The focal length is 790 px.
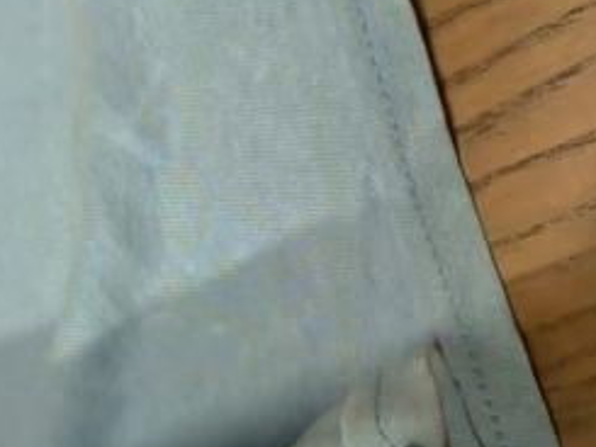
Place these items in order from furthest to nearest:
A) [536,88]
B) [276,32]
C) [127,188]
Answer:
[127,188]
[276,32]
[536,88]

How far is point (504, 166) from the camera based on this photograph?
131 mm

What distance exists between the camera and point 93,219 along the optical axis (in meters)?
0.175

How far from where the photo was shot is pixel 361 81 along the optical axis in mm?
141

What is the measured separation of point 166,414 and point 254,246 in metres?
0.046

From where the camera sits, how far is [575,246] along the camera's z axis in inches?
4.99

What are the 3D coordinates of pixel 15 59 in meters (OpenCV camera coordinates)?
(-0.059, -0.035, 0.181)

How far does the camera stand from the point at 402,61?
13.6cm

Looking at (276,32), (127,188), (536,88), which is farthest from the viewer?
(127,188)

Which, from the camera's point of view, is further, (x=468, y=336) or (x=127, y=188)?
(x=127, y=188)

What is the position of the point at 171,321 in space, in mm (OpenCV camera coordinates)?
(-25, 20, 169)

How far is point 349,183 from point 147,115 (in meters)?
0.045

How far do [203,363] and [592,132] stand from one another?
0.091m

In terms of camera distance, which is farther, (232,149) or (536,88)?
(232,149)

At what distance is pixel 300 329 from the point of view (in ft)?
0.509

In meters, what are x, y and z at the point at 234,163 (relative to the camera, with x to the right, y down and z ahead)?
(-0.011, -0.011, 0.156)

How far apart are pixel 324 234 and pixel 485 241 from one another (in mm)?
31

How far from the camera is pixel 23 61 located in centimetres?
18.0

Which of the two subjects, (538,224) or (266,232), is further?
(266,232)

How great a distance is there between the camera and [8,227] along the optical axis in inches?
7.51

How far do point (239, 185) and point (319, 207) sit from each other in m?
0.017

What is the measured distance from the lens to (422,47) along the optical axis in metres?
0.134

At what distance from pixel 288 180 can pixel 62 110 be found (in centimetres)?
5.5
